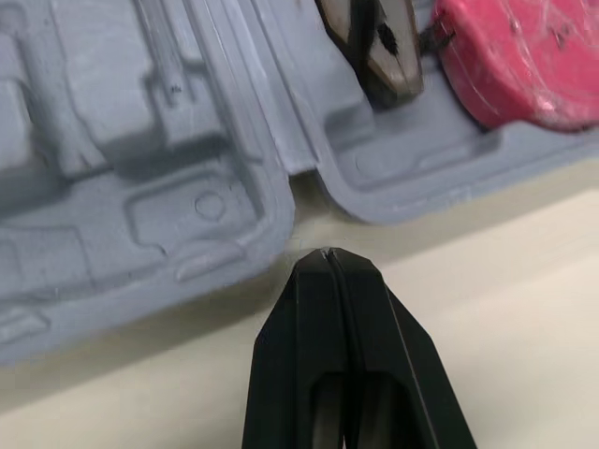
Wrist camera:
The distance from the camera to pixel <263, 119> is 8.8 cm.
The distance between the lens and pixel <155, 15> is 9.5 cm.
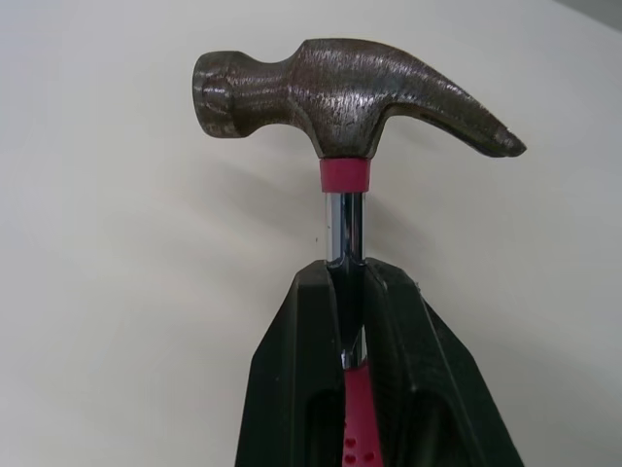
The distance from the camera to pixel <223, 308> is 13.0 cm.
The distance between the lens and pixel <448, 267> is 12.7 cm.
